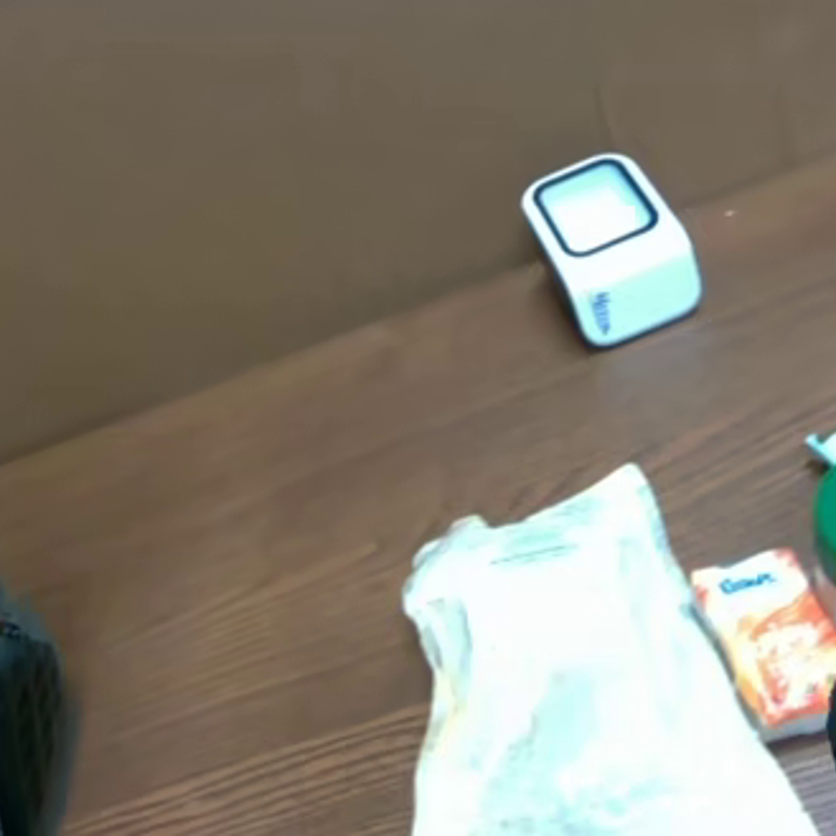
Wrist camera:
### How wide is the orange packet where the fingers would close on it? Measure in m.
0.047

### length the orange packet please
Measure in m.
0.076

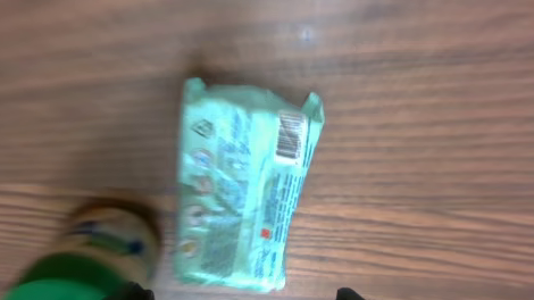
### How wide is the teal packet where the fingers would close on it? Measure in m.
0.068

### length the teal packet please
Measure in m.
0.114

